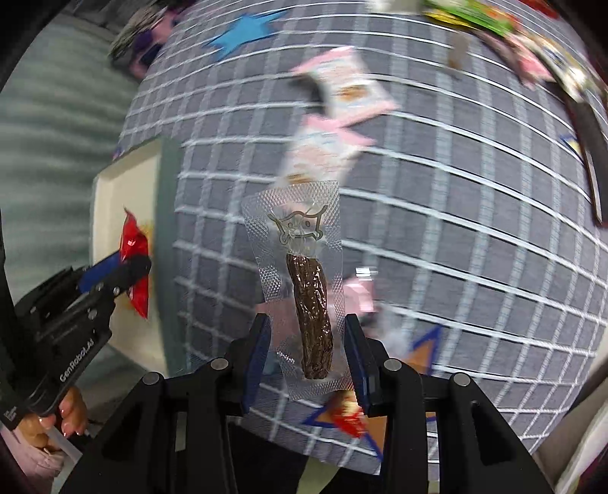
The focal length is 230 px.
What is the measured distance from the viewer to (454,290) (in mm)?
196

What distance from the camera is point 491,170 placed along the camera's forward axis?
177mm

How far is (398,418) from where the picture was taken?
1.77 inches

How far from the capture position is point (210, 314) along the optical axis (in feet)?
0.924

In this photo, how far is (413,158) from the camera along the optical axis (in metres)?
0.201

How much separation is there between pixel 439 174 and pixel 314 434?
34.2 centimetres

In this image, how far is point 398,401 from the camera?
0.051m

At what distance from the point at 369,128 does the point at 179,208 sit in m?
0.260

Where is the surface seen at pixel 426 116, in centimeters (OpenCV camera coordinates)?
(12.9, -14.8, 19.3)

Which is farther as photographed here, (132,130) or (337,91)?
(132,130)

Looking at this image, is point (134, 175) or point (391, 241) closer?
point (391, 241)

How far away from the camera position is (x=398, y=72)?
7.68 inches

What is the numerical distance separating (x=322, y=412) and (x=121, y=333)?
405 millimetres

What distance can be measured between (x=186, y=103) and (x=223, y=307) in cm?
31.9

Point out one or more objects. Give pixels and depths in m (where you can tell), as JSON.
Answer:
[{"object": "grey checked cloth", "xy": [456, 213], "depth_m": 0.194}, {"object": "dark brown stick", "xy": [310, 304]}, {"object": "tray", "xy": [125, 190], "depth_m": 0.320}]

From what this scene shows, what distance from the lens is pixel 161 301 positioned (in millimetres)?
281

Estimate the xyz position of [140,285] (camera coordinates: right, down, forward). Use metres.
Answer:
(-0.160, 0.029, 0.190)

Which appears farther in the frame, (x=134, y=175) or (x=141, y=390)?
(x=134, y=175)
